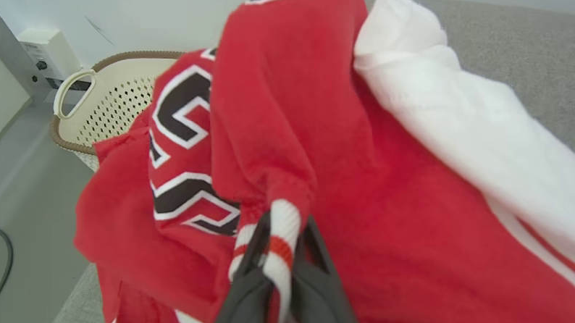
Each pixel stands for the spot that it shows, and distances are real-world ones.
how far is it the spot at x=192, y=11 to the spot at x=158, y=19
0.061m
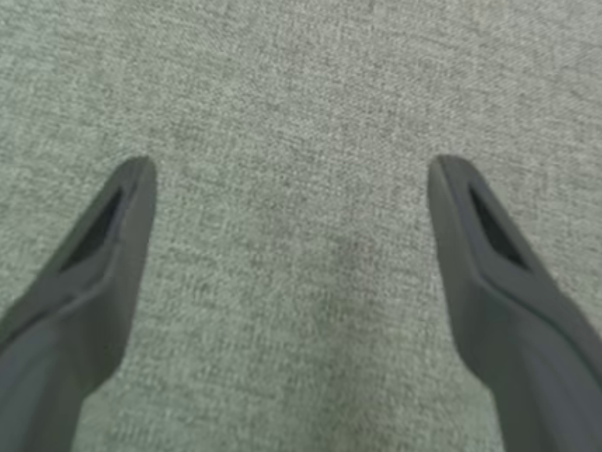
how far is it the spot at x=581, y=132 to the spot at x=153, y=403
0.108m
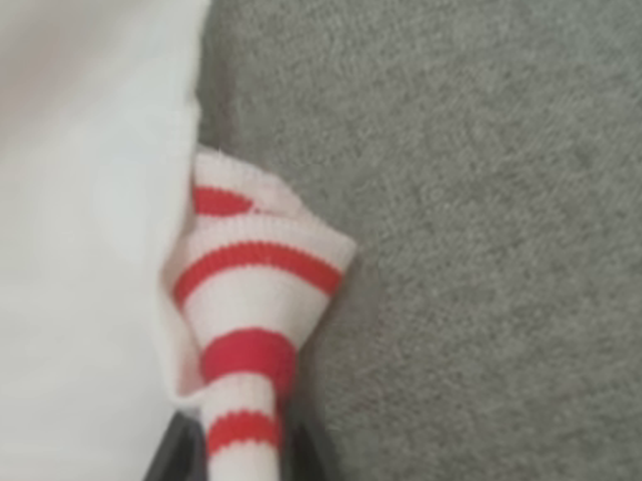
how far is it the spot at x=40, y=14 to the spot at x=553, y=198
0.086m
